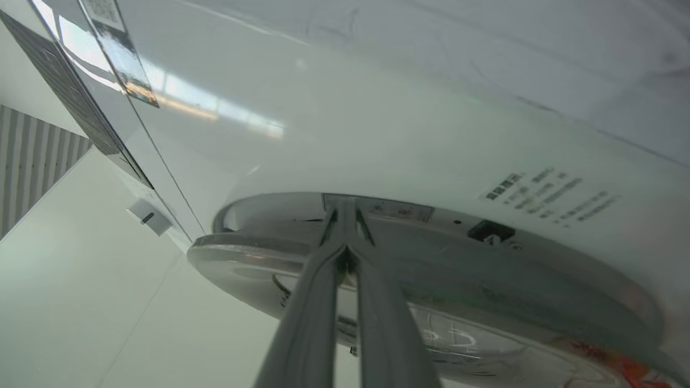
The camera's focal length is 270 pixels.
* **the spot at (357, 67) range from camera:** 3 inches
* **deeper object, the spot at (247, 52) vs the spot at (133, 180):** the spot at (133, 180)
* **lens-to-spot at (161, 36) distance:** 4 inches
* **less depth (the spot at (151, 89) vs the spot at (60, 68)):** the spot at (151, 89)
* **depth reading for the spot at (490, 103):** 3 inches
